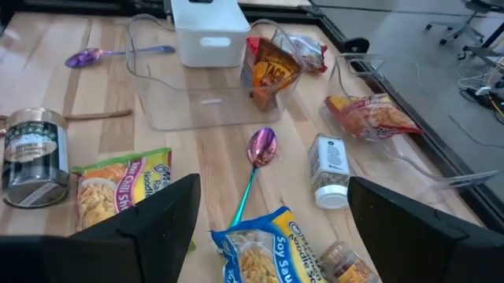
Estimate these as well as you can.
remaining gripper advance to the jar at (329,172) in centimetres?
21.2 cm along the approach axis.
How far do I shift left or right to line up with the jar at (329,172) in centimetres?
Just about 9.2 cm to the right.
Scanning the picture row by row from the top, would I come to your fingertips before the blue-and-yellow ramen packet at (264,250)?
Yes.
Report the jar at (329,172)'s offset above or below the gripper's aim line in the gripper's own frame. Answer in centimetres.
It's 10.3 cm down in the gripper's frame.
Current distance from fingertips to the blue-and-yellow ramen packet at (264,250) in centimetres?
17.0 cm.
